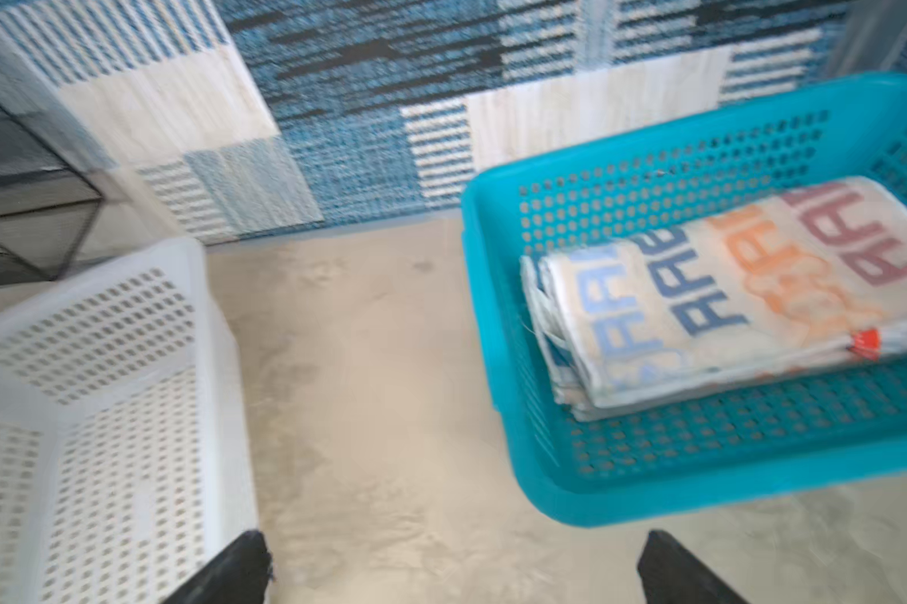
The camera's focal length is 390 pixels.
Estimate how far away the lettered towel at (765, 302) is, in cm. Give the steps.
Actual size ≈ 13.0 cm
Opposite edges: (743, 206), (782, 375)
Size in the image = √((782 - 743)² + (375 - 206)²) = 173 px
Depth = focal length · actual size / size in the image = 390 · 13.0 / 173 = 29.3 cm
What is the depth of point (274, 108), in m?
0.416
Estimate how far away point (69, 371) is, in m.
0.387
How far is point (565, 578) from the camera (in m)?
0.257
